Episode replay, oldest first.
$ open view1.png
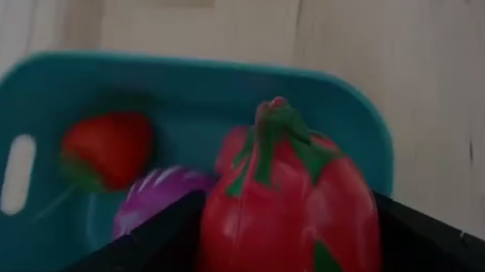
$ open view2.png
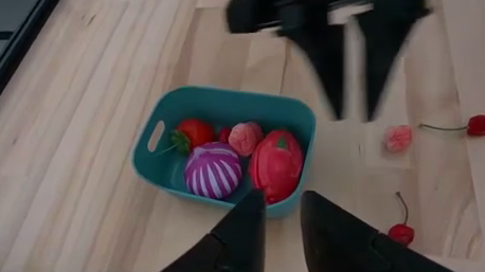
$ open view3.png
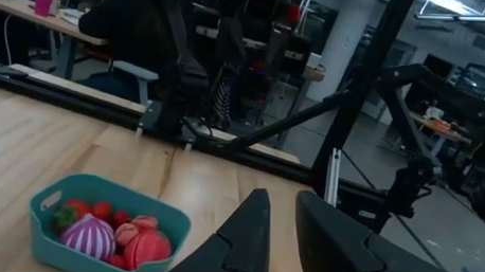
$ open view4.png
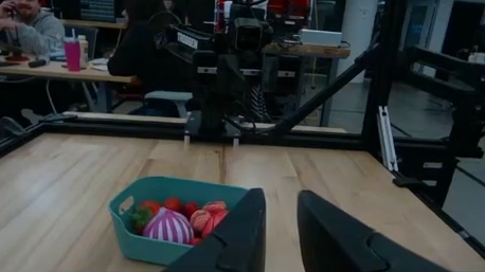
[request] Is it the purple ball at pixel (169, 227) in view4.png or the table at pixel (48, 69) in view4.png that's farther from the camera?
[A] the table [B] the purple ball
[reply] A
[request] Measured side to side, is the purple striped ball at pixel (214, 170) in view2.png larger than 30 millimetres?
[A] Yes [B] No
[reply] A
